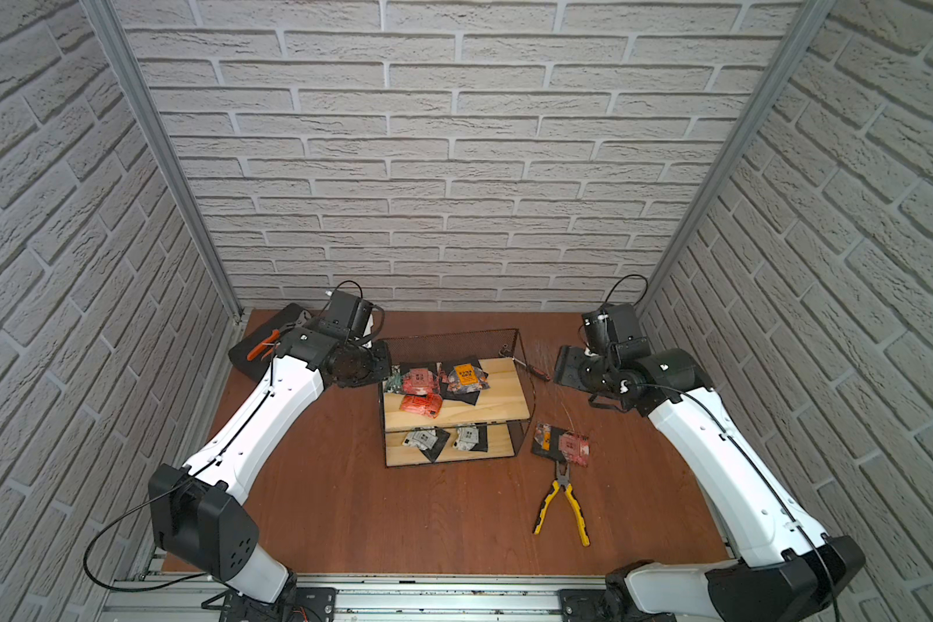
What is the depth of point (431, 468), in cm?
93.2
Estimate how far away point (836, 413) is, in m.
0.673
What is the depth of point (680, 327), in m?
1.075
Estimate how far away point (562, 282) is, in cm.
119.2
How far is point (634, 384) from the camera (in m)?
0.502
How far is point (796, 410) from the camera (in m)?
0.745
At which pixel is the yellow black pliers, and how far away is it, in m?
(562, 468), 0.923 m
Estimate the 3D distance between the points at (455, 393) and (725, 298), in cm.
63.1
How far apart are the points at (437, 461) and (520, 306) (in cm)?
56.8
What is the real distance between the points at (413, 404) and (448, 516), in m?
0.250
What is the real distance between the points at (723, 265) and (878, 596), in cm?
62.9
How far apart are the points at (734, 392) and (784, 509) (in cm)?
57.1
